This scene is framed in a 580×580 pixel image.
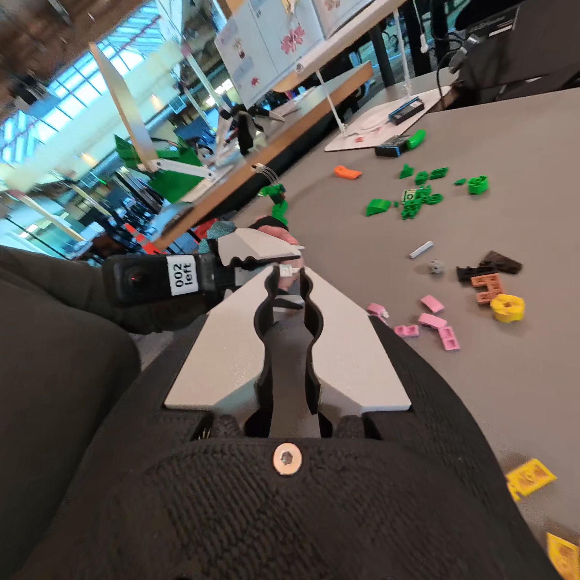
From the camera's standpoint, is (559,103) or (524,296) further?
(559,103)

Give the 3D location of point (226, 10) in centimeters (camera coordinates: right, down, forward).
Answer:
(-123.2, -544.2, 473.7)

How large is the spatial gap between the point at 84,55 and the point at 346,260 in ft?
22.20

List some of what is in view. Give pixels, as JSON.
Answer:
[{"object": "tiny white brick", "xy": [285, 269]}]

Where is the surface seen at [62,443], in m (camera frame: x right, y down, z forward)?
(-0.185, 0.124, 0.197)

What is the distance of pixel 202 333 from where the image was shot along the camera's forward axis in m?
0.09

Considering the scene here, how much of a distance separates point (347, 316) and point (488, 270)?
160 mm

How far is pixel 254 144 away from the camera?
0.78 metres

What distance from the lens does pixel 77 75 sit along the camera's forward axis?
15.439 feet

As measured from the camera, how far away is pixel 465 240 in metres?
0.22

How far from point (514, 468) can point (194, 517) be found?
155 millimetres

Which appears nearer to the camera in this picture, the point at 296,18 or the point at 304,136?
the point at 296,18

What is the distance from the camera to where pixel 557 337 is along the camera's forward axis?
0.464 feet

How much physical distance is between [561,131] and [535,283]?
0.19 metres

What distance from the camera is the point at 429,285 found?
20.8 centimetres

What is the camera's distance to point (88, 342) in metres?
0.27

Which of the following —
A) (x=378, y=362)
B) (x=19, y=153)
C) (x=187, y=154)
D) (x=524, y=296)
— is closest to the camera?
(x=378, y=362)

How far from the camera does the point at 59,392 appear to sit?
21.7cm
